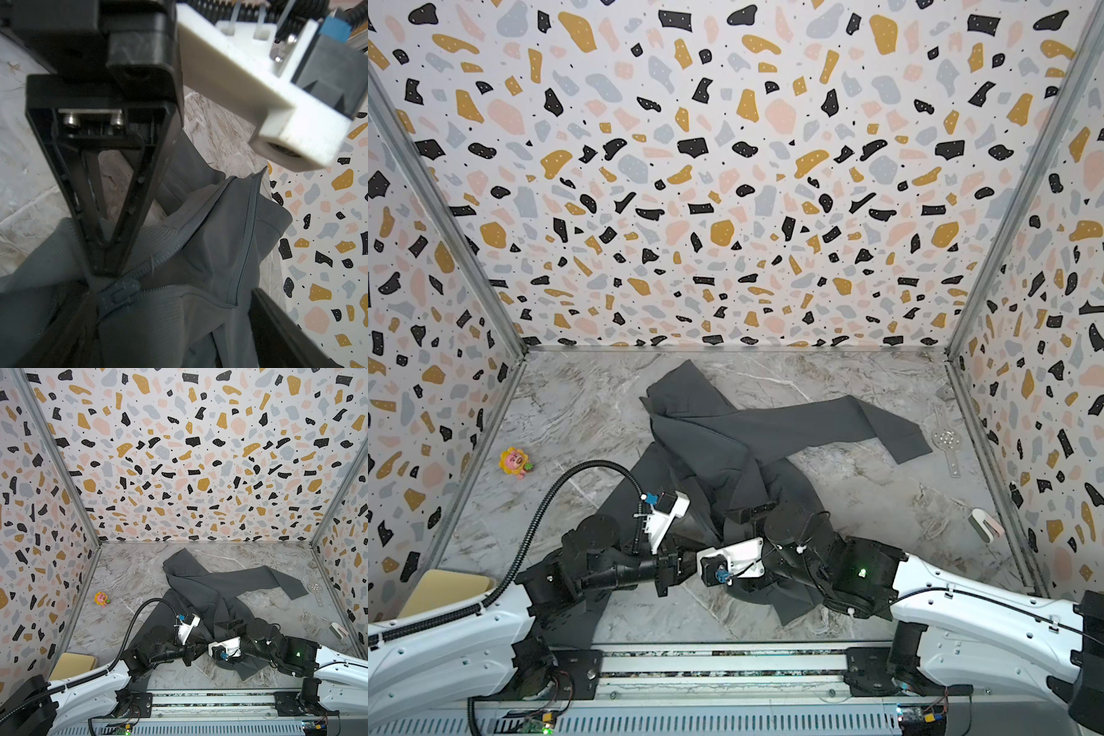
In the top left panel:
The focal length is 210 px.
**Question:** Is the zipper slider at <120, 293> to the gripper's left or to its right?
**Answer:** Left.

